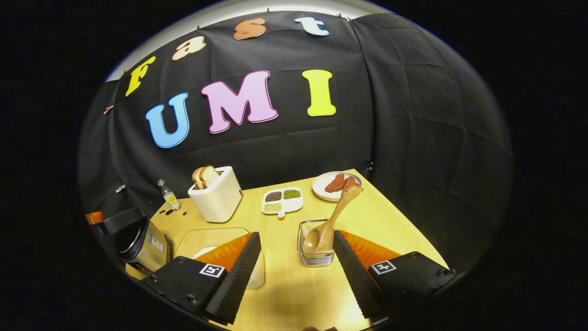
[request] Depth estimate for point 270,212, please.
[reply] Around 491 millimeters.
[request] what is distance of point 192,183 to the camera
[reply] Around 704 millimeters.
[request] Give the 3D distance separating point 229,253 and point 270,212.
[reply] Around 412 millimeters.
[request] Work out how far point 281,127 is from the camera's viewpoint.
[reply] Around 713 millimeters.
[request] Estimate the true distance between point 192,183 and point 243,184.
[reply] Around 322 millimeters.
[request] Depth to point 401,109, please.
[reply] Around 608 millimeters.
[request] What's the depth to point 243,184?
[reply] Around 776 millimeters.
